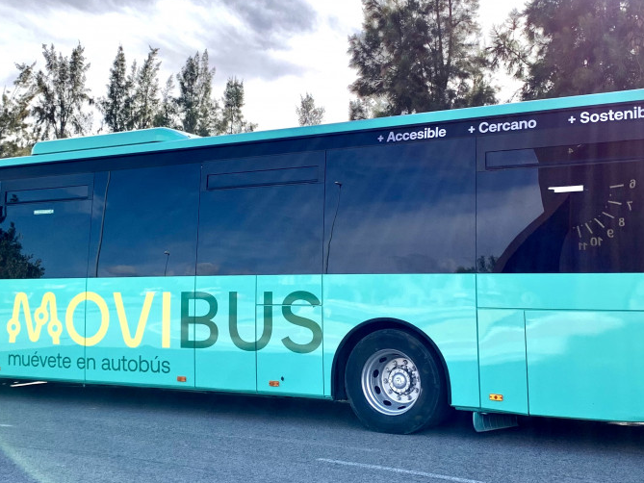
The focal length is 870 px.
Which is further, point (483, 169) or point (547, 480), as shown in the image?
point (483, 169)

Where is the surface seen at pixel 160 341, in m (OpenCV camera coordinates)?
(-1.91, 1.17, 10.30)

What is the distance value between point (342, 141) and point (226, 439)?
3.29 meters

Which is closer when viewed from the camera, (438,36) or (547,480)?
(547,480)

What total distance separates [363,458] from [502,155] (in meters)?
3.14

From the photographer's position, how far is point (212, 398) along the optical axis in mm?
12080

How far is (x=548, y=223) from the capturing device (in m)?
8.09

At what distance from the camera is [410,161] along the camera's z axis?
29.3 ft

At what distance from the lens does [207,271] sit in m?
10.0

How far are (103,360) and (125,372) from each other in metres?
0.38

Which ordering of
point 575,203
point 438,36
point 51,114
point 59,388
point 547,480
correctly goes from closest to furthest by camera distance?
point 547,480 → point 575,203 → point 59,388 → point 438,36 → point 51,114

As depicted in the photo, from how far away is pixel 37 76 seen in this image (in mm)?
43843

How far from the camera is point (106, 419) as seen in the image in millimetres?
9775

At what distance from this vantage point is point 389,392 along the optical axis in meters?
8.92

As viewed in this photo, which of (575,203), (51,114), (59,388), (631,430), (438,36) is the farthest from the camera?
(51,114)

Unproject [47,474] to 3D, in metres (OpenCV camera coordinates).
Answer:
(-2.09, 1.77, 6.69)

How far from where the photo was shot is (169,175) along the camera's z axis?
34.4 ft

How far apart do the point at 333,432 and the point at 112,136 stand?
16.2 feet

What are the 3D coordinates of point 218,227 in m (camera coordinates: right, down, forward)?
(-1.18, -0.16, 9.97)

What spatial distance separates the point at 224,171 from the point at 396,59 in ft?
68.9

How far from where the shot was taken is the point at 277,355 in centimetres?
944

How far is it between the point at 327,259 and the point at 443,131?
179 centimetres
